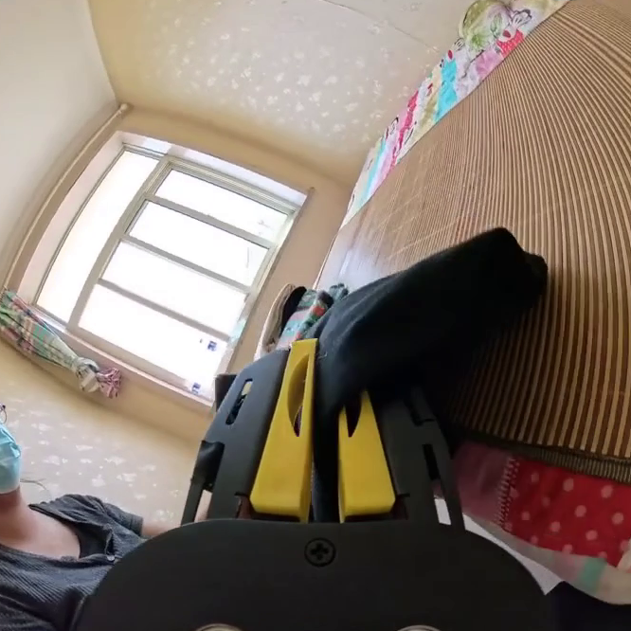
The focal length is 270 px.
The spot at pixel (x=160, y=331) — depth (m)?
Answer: 1.867 meters.
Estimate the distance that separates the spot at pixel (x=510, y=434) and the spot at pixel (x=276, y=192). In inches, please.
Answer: I get 93.3 inches.
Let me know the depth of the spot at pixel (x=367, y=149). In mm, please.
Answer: About 1711 millimeters from the camera.
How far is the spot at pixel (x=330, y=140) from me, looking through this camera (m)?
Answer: 1.763 meters or so.
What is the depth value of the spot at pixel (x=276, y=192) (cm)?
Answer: It's 217.1 centimeters away.
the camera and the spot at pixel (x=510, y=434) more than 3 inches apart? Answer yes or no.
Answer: yes
